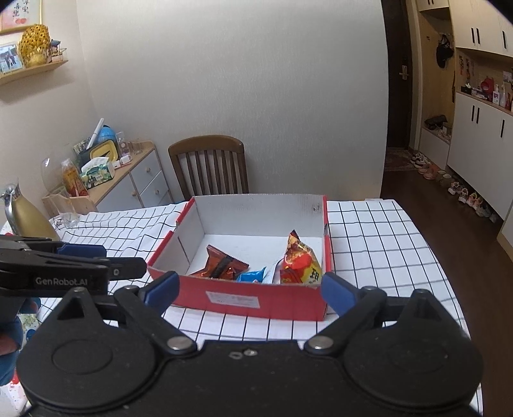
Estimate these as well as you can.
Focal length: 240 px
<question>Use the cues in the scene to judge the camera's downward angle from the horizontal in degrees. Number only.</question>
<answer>35</answer>
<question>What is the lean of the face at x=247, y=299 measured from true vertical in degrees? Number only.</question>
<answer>2</answer>
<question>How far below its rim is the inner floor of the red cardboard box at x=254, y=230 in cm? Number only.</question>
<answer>10.1</answer>
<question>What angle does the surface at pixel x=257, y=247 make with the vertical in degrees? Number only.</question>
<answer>89</answer>
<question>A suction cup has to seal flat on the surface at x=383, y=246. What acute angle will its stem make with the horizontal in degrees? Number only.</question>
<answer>90</answer>
